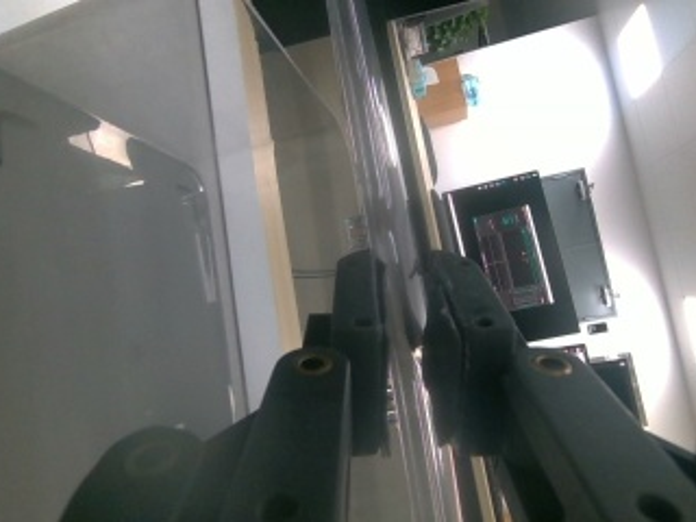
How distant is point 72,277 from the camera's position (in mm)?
195

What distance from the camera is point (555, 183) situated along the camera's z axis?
4.005 meters

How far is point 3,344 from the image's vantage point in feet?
0.523

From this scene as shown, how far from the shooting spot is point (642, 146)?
12.192 feet

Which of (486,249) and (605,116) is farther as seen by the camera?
(605,116)

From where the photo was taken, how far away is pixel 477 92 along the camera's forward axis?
4152 millimetres

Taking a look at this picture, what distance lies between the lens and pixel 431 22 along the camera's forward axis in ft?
6.372

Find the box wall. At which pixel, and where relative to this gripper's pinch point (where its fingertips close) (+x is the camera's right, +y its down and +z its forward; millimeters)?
[85,270], offset (-123, -2, 90)

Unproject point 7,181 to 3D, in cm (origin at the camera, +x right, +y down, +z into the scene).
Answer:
(-12.5, -2.9, 17.5)

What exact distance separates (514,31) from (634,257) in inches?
93.28

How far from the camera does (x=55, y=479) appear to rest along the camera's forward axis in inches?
6.62

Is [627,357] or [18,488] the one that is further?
[627,357]

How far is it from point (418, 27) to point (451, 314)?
2.044m

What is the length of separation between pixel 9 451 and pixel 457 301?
15.6cm

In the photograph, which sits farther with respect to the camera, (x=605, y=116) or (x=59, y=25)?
(x=605, y=116)

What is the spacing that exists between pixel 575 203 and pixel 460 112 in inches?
50.70

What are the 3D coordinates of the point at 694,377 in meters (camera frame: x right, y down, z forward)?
(2.785, 0.934, 3.689)

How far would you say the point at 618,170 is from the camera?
3862 millimetres
